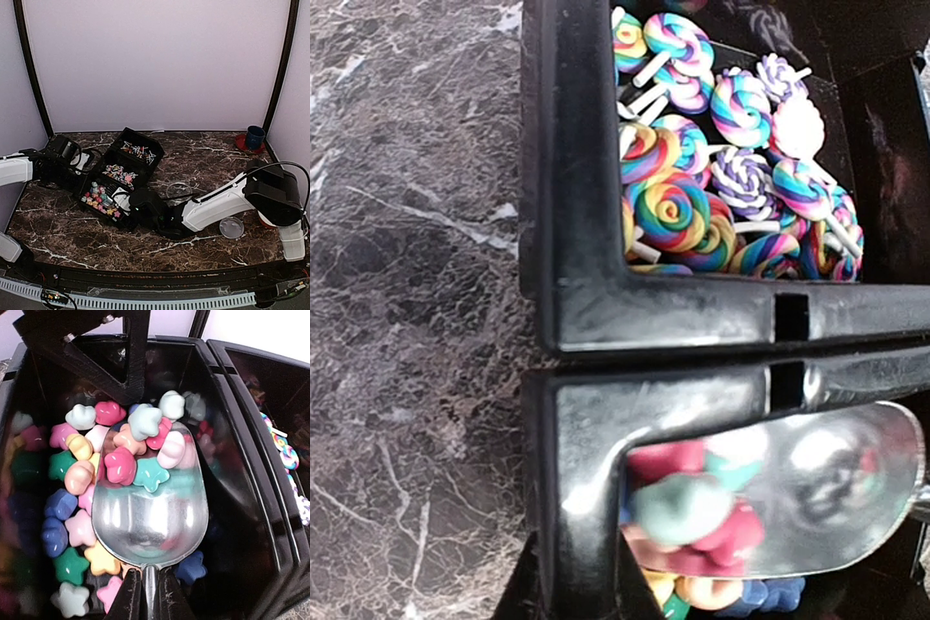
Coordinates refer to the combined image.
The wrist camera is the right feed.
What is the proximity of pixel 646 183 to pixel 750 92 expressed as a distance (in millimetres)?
58

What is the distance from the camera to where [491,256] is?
182 millimetres

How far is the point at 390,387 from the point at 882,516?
0.192 meters

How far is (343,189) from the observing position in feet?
0.566

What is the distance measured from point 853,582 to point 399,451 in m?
0.202

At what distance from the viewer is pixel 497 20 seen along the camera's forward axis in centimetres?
19.4

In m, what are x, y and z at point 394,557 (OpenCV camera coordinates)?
(-0.099, 0.113, 0.160)

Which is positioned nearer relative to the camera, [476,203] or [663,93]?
[663,93]

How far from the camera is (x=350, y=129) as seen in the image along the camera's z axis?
17.5 centimetres

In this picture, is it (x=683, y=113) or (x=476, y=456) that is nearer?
(x=683, y=113)

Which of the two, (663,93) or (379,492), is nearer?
(663,93)

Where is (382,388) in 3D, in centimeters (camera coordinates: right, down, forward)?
(-10.0, 3.4, 16.8)

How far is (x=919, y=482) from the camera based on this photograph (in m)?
0.112

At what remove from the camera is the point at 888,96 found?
6.01 inches

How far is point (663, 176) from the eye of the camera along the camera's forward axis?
123mm

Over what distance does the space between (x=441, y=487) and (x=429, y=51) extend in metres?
0.212

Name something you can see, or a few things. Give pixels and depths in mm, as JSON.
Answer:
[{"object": "scoop", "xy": [811, 498], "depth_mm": 120}]

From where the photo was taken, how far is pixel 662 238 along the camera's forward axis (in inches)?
4.79
